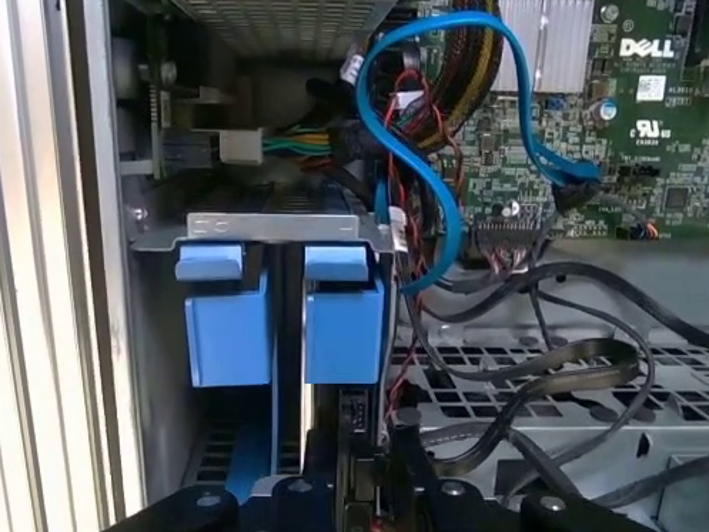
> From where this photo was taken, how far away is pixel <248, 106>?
26.7 centimetres.
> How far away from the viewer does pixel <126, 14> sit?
13.1 centimetres.
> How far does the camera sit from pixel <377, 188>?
23.7 centimetres.
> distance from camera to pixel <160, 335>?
17.0 centimetres.
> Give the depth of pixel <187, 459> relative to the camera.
21.9 centimetres.
